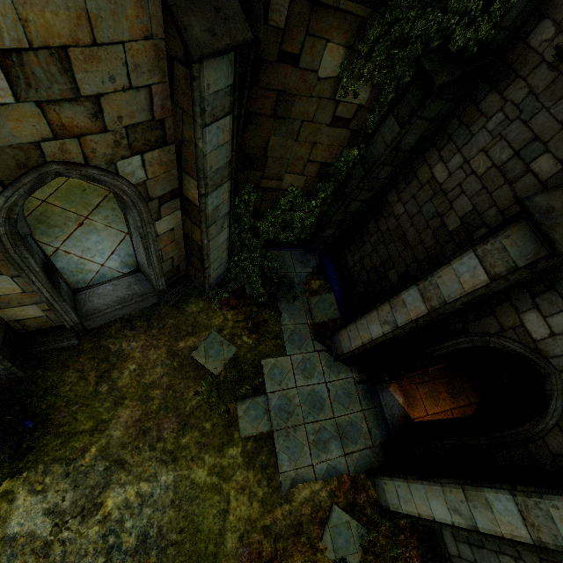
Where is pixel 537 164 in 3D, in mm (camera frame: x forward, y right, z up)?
(4160, 3790, 1736)

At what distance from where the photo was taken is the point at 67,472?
16.4 ft

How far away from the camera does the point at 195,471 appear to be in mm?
5656

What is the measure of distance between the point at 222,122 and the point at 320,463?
6916 mm

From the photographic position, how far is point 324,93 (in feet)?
18.0

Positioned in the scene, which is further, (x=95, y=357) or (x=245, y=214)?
(x=245, y=214)

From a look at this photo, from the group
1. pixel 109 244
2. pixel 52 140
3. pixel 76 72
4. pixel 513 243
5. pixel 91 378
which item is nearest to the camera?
pixel 76 72

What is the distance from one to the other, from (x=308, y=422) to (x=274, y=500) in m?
1.63

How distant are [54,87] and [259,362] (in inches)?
235

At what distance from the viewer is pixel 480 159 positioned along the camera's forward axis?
4.89 meters

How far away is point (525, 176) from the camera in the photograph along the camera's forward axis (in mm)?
4301

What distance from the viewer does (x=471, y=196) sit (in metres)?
5.04

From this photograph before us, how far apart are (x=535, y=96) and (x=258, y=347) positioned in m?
6.86

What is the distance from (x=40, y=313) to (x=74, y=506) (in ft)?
11.3

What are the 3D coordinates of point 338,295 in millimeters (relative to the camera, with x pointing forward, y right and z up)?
(8391, 1691, -406)

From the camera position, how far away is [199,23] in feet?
9.76

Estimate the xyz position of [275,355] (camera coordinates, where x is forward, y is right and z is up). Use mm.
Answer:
(7105, -144, -1876)

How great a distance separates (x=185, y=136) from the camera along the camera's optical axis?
4.12m

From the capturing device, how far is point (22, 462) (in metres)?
4.90

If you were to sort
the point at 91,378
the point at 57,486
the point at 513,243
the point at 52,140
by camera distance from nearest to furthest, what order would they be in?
the point at 52,140 < the point at 513,243 < the point at 57,486 < the point at 91,378

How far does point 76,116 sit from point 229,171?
7.68ft

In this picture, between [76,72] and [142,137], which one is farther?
[142,137]

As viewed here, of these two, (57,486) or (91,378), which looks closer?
(57,486)
